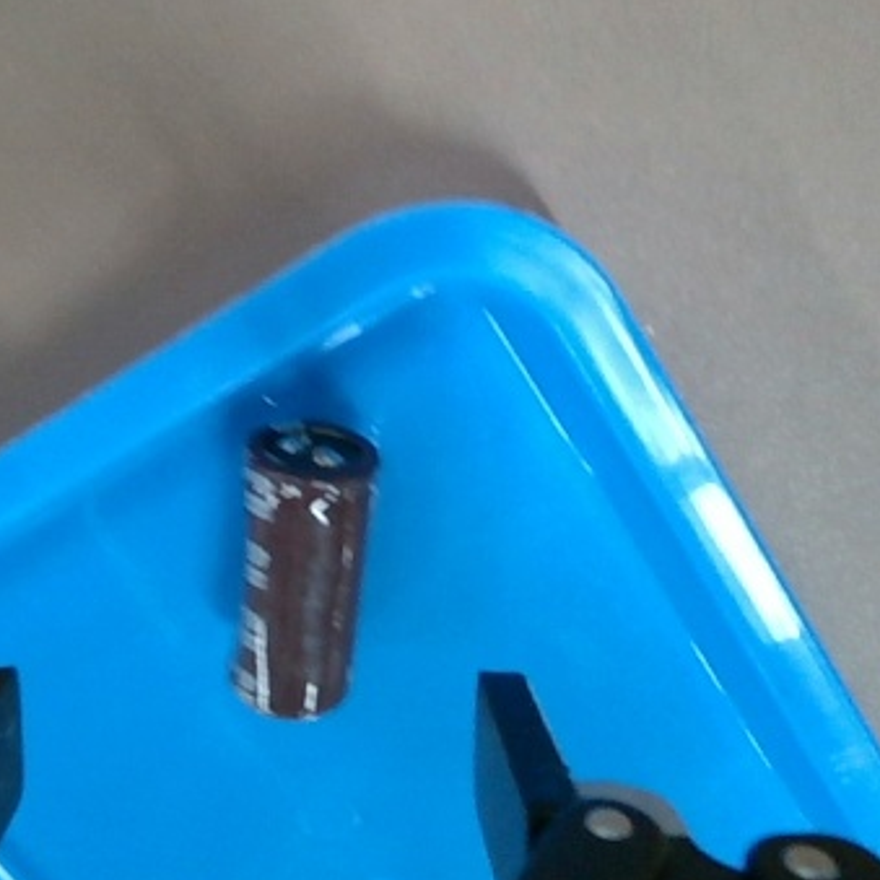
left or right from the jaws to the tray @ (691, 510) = Right.
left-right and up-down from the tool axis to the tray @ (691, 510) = 8.6 cm right / 3.0 cm up.
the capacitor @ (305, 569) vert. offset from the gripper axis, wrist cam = 1.5 cm up.
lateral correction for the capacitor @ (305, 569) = 0.9 cm right.
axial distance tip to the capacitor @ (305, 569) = 4.9 cm.
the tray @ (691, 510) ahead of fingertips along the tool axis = 3.8 cm.
